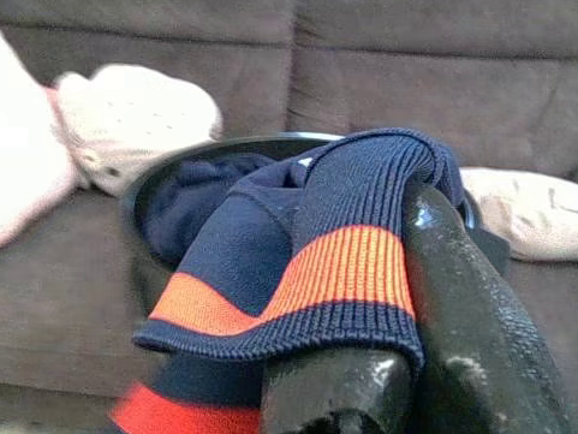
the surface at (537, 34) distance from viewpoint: 104 cm
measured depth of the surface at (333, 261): 6 cm
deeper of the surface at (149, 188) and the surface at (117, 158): the surface at (117, 158)
